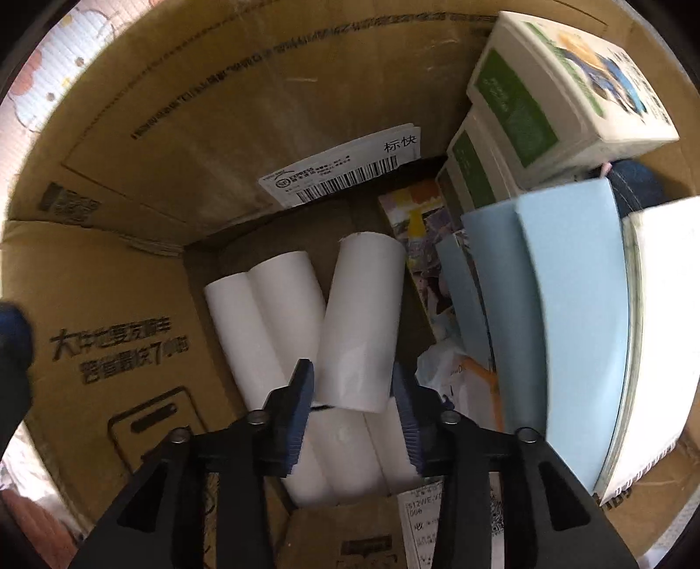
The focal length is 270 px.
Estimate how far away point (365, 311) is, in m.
0.148
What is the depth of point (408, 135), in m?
0.114
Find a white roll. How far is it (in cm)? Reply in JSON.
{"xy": [361, 323], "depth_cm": 14.7}
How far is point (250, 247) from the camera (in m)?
0.197
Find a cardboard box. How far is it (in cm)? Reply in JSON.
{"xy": [302, 89], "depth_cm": 7.0}
